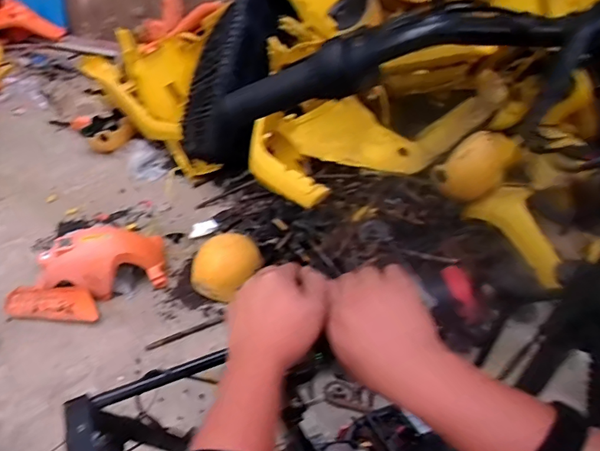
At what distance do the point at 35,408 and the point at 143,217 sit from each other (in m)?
1.000

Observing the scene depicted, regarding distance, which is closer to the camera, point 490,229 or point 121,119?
point 490,229

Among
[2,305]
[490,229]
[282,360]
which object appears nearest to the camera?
[282,360]

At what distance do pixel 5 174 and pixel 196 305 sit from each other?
156.3 centimetres

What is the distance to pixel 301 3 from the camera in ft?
7.369

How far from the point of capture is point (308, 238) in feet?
5.310

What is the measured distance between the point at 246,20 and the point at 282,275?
6.518 feet

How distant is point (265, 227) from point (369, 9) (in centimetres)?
111.9

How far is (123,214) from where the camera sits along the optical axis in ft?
6.725

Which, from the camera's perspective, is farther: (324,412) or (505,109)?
(505,109)

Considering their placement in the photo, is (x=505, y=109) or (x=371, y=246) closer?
(x=371, y=246)

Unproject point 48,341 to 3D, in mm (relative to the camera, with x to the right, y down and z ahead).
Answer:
(-878, 402, 1464)

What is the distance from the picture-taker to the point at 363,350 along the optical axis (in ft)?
1.360

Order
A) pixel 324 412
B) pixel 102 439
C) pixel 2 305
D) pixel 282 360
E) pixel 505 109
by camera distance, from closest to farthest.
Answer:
pixel 282 360
pixel 102 439
pixel 324 412
pixel 2 305
pixel 505 109

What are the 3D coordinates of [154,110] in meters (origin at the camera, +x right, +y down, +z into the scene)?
(-0.798, -0.615, 2.489)

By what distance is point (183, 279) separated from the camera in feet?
5.667

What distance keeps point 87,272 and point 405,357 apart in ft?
4.583

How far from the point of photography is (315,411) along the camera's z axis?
4.088 feet

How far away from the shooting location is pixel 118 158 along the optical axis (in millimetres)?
2495

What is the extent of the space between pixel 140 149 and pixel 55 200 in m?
0.544

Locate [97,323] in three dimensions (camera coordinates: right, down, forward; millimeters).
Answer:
(-714, 343, 1512)

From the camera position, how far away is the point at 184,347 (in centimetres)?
146.1

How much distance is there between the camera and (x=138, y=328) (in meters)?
1.518
